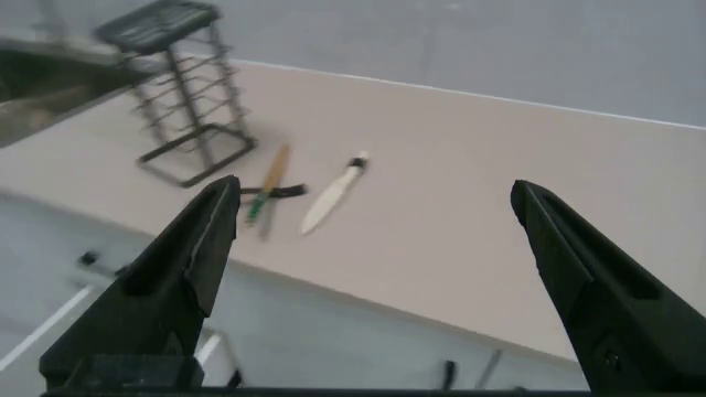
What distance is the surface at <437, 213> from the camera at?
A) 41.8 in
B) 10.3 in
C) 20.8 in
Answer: C)
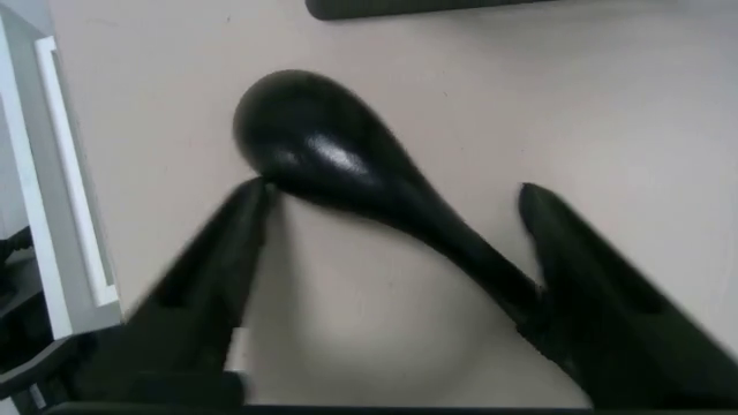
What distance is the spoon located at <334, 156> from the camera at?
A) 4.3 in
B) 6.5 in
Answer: A)
